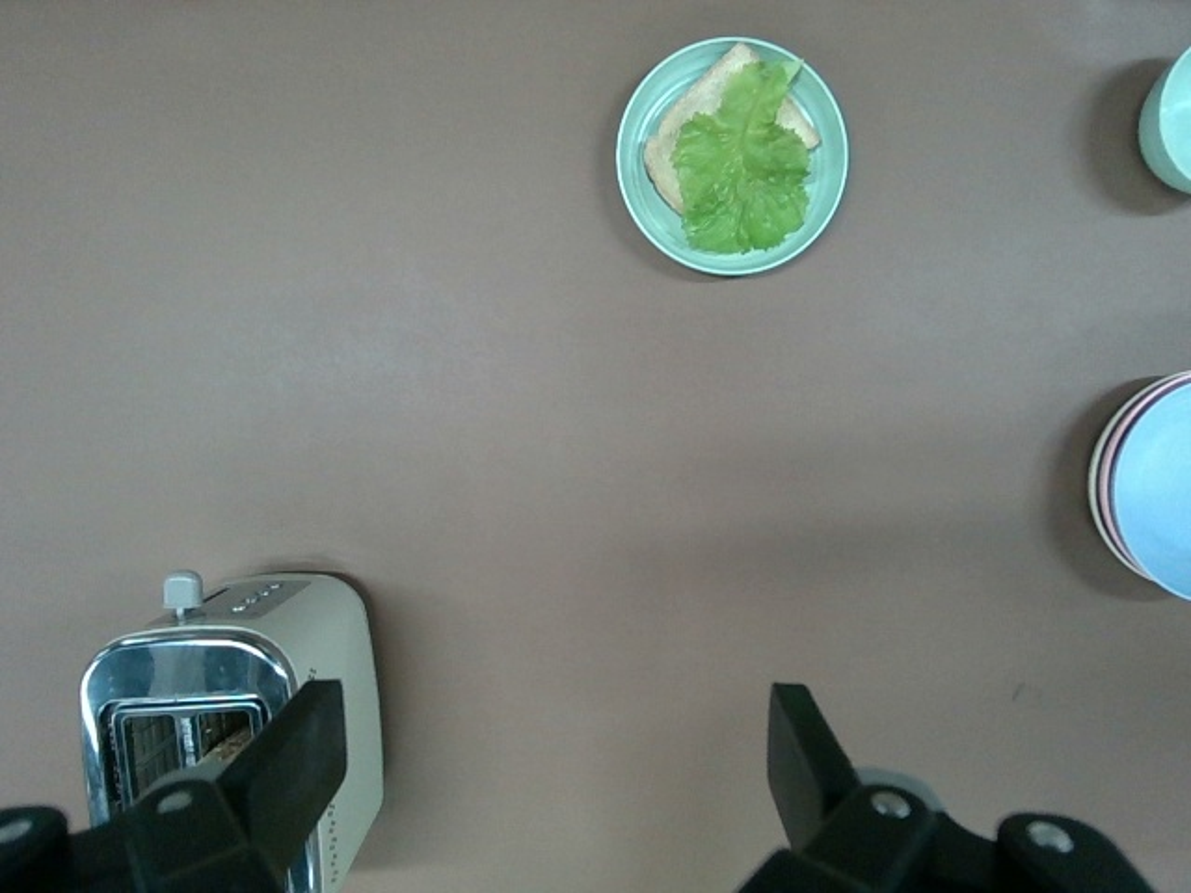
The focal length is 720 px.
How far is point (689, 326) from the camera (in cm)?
64.5
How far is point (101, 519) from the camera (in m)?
0.648
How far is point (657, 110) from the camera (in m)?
0.623
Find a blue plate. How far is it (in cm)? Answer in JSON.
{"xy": [1150, 469], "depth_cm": 61.9}
